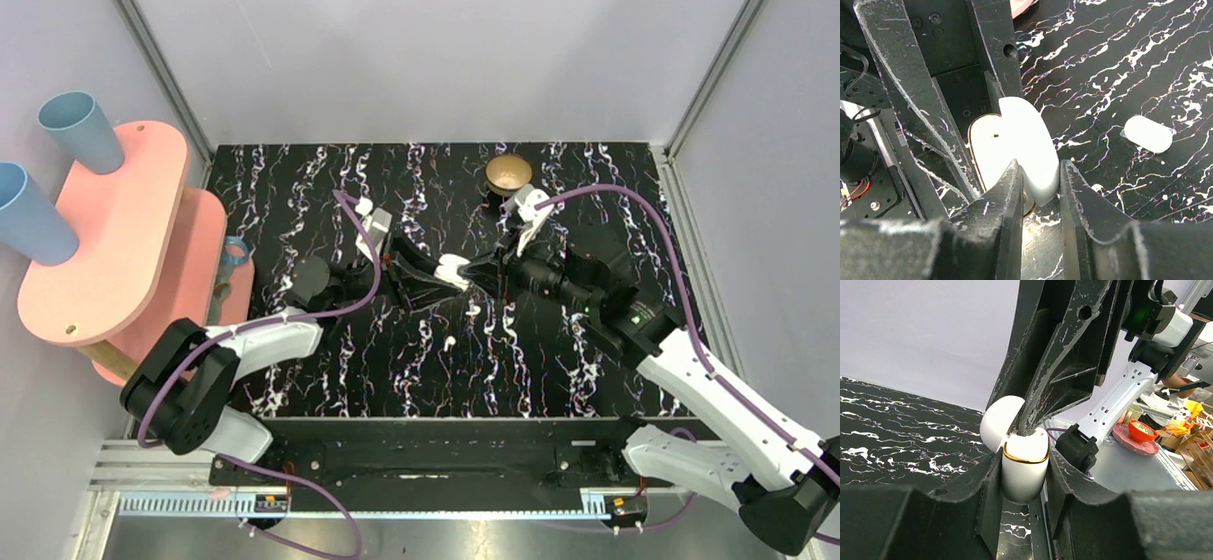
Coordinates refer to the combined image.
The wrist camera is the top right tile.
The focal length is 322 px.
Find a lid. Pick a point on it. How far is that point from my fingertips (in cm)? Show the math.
Where the fingertips would meet: pixel (1042, 165), depth ≈ 14.9 cm
Lid: pixel (1041, 157), depth ≈ 13.4 cm
Forward = object depth - fingertip depth = 13.4 - 14.9 = -1.5 cm
Right of the fingertips ≈ 0.0 cm
Down from the fingertips ≈ -0.5 cm
Straight-line distance = √(forward² + right² + down²) = √((-1.5)² + 0.0² + (-0.5)²) = 1.6 cm
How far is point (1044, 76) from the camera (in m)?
0.56
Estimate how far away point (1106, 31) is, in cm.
58.2
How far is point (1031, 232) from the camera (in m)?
0.43
